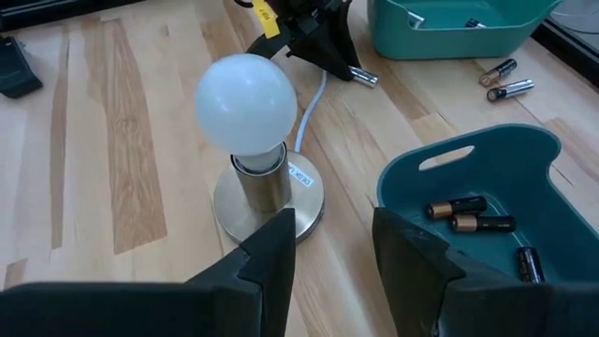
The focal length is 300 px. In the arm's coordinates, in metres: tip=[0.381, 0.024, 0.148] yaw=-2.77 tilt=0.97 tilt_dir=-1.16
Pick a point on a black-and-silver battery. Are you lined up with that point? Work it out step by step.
Black-and-silver battery: pixel (515, 89)
Spot straight below the gripper: (328, 304)
Error right in the image ≈ 0.215 m
Error up in the image ≈ 0.215 m
Image right, in the arm's axes = (cos(yaw), sin(yaw)) = (cos(-2.77), sin(-2.77)) = (-0.932, -0.363)
Image up, in the arm's axes = (-sin(yaw), cos(yaw)) = (0.363, -0.932)
Move = error right × image right + error up × image up = 0.215 × (-0.932, -0.363) + 0.215 × (0.363, -0.932) = (-0.122, -0.278) m
Goal = tip + move = (0.381, 0.024) + (-0.122, -0.278) = (0.259, -0.254) m
Distance to move = √((-0.122)² + (-0.278)²) = 0.304 m
Lined up (within 0.02 m)? 0.304 ≥ 0.02, so no
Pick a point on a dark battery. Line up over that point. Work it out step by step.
Dark battery: pixel (464, 223)
Spot straight below the gripper: (328, 304)
Error right in the image ≈ 0.115 m
Error up in the image ≈ 0.059 m
Image right, in the arm's axes = (cos(yaw), sin(yaw)) = (cos(-2.77), sin(-2.77)) = (-0.932, -0.363)
Image up, in the arm's axes = (-sin(yaw), cos(yaw)) = (0.363, -0.932)
Move = error right × image right + error up × image up = 0.115 × (-0.932, -0.363) + 0.059 × (0.363, -0.932) = (-0.086, -0.097) m
Goal = tip + move = (0.381, 0.024) + (-0.086, -0.097) = (0.295, -0.073) m
Distance to move = √((-0.086)² + (-0.097)²) = 0.130 m
Lined up before the move (within 0.02 m)? 0.130 ≥ 0.02, so no
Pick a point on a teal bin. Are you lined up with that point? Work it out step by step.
Teal bin: pixel (442, 40)
Spot straight below the gripper: (328, 304)
Error right in the image ≈ 0.141 m
Error up in the image ≈ 0.270 m
Image right, in the arm's axes = (cos(yaw), sin(yaw)) = (cos(-2.77), sin(-2.77)) = (-0.932, -0.363)
Image up, in the arm's axes = (-sin(yaw), cos(yaw)) = (0.363, -0.932)
Move = error right × image right + error up × image up = 0.141 × (-0.932, -0.363) + 0.270 × (0.363, -0.932) = (-0.033, -0.303) m
Goal = tip + move = (0.381, 0.024) + (-0.033, -0.303) = (0.348, -0.279) m
Distance to move = √((-0.033)² + (-0.303)²) = 0.305 m
Lined up (within 0.02 m)? 0.305 ≥ 0.02, so no
